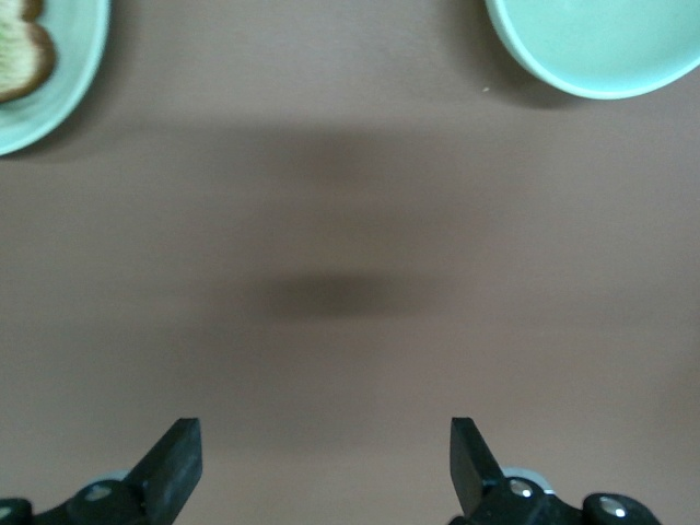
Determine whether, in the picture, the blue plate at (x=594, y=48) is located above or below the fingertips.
above

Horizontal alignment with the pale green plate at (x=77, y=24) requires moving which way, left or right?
left

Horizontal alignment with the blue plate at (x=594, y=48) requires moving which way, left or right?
right

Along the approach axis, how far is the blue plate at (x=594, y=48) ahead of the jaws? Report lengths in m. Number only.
0.083

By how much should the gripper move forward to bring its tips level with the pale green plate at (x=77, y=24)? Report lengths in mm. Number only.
72

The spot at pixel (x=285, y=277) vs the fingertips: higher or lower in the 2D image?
higher

